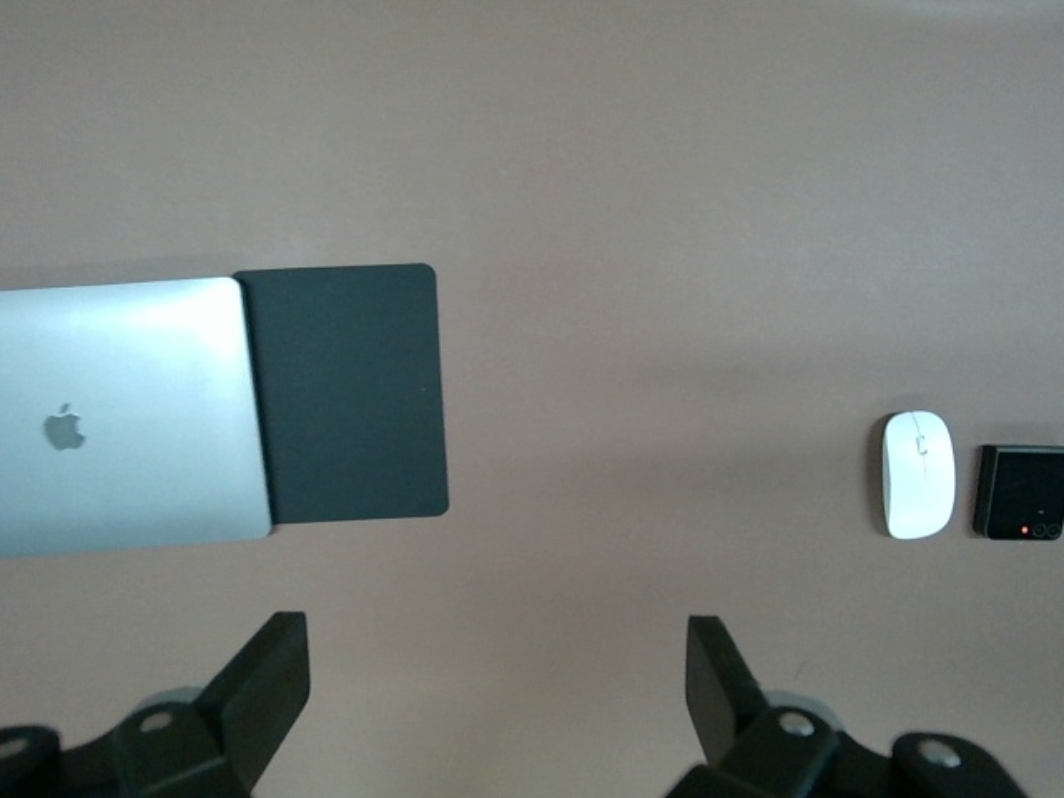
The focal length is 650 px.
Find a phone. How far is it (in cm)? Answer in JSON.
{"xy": [1018, 492], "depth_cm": 55.7}
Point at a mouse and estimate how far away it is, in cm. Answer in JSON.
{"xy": [918, 472], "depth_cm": 53.5}
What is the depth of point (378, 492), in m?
0.534
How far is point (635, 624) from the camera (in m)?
0.566
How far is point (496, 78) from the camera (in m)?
0.497
